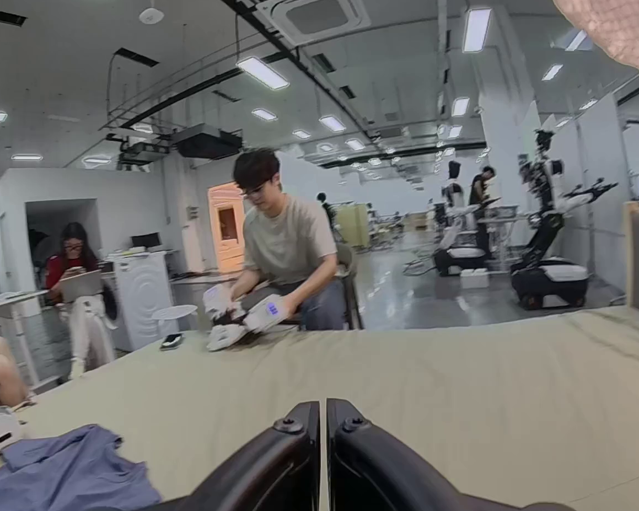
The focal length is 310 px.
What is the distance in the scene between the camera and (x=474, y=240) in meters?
4.036

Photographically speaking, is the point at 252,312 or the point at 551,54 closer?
the point at 252,312

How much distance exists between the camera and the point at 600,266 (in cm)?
234.7

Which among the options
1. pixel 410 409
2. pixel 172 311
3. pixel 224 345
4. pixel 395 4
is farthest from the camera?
pixel 395 4

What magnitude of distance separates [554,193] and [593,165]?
0.928m

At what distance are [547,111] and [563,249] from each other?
13.388 ft

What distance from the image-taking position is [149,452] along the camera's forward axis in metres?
0.491

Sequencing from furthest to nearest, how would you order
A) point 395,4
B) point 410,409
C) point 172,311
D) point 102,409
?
1. point 395,4
2. point 172,311
3. point 102,409
4. point 410,409

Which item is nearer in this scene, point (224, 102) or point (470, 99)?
point (470, 99)

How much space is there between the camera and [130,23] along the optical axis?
149.17 inches

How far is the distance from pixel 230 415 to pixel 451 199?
3.891 meters

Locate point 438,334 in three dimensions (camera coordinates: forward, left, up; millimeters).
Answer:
(951, -386, -257)

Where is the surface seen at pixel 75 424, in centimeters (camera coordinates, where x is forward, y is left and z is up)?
(56.8, 63.6, -42.7)

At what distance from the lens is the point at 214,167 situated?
301.11 inches

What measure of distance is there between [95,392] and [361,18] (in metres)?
4.032

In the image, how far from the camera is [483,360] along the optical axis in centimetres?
72.1

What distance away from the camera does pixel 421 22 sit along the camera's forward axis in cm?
484.6

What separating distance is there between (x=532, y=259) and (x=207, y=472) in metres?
2.753

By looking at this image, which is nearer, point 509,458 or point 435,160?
point 509,458

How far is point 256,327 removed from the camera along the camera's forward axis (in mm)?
1091

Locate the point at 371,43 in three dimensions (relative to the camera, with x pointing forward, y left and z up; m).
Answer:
(5.629, -1.075, 4.496)

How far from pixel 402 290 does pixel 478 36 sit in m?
3.776

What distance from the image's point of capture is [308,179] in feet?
24.514
